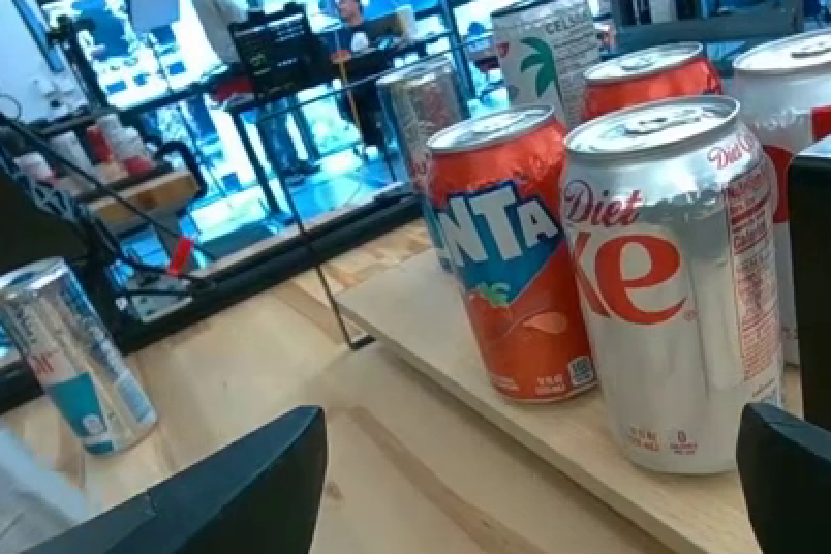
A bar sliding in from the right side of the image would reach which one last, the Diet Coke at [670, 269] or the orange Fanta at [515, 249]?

the orange Fanta

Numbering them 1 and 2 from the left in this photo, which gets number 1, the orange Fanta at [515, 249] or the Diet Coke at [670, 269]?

the orange Fanta

